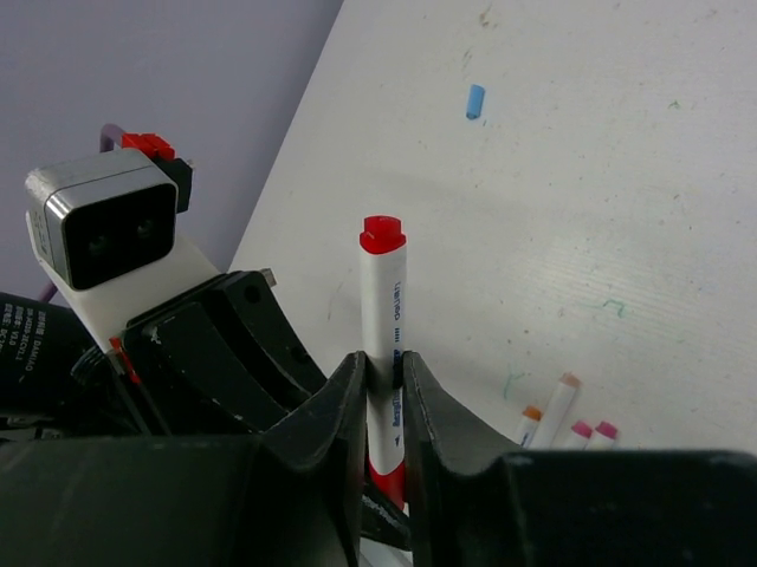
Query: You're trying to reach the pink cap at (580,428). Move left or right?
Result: Right
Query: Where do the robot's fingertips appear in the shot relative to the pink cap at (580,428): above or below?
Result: Above
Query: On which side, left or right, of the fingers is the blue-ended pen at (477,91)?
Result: Right
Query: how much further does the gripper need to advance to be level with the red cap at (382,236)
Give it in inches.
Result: 0.3 inches
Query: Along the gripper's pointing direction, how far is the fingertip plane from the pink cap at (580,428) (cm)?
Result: 4.1 centimeters
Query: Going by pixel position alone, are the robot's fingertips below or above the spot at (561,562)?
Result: Above
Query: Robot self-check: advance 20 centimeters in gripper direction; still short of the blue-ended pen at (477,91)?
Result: Yes
